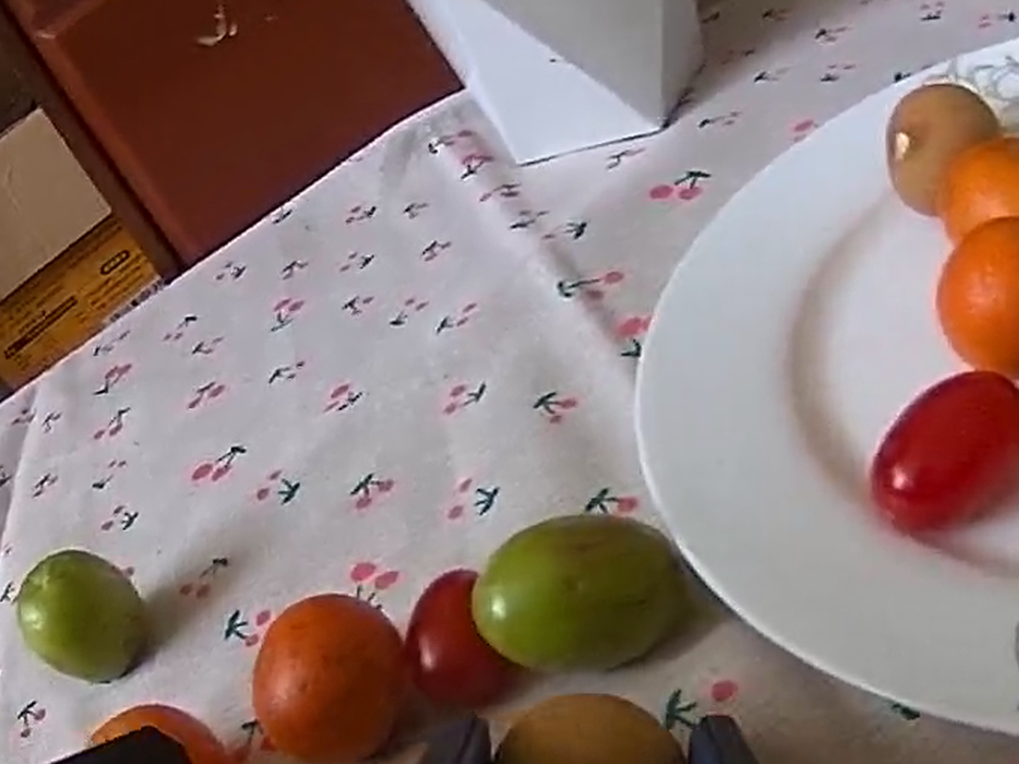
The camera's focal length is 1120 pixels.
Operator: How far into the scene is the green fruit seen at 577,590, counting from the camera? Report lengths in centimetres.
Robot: 18.1
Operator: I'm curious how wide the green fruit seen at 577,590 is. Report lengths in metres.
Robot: 0.036
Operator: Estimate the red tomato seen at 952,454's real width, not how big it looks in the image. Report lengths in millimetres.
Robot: 21
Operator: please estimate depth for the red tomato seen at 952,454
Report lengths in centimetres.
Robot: 17.0
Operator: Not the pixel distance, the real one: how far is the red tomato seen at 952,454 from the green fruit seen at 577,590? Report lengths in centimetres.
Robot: 6.4
